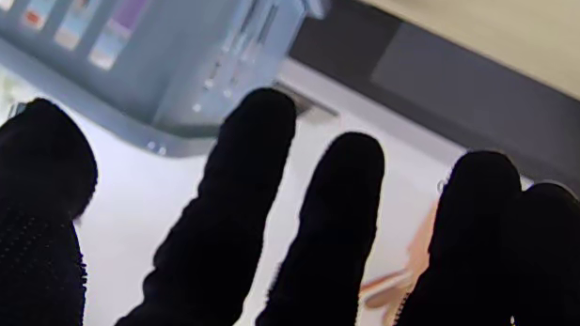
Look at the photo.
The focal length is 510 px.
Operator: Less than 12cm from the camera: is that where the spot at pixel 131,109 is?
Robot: no
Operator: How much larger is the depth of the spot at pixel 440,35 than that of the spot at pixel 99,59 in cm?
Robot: around 35.6cm
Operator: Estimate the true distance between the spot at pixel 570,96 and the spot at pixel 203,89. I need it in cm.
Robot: around 41.8cm
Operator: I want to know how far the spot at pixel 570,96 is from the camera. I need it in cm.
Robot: around 53.7cm
